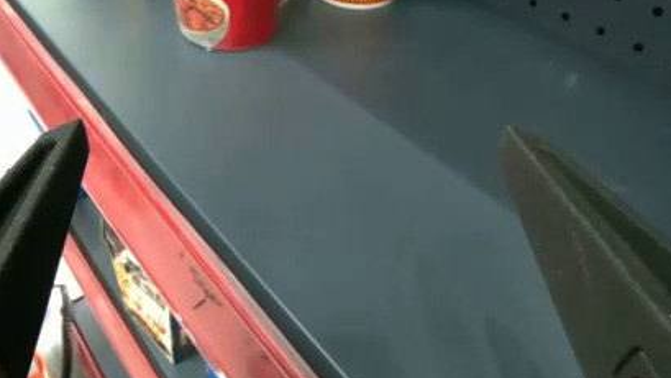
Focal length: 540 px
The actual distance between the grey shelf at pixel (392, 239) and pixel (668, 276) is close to 18 cm.
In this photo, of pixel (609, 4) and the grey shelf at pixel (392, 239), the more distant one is pixel (609, 4).
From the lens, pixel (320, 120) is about 33 cm away.
